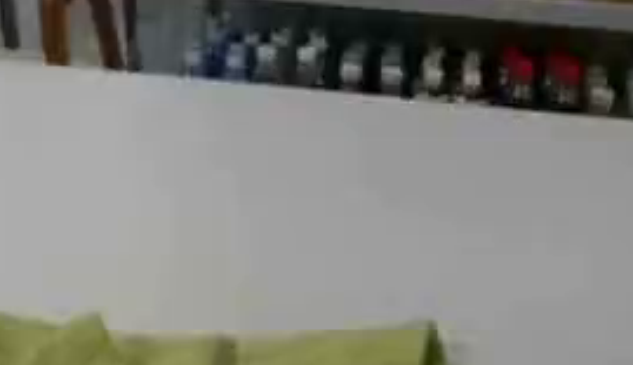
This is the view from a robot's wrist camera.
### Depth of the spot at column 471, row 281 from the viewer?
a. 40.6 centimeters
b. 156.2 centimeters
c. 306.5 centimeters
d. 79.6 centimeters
a.

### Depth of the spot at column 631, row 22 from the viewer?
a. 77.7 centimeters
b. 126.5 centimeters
b.

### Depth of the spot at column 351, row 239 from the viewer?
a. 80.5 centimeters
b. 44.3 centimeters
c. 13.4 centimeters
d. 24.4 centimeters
b.

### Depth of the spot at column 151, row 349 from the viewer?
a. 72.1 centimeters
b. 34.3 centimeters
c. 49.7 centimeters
b.

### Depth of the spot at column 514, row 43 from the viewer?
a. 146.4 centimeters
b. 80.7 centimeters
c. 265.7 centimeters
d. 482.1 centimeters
a.

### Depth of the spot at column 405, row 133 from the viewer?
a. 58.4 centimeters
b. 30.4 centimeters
a.

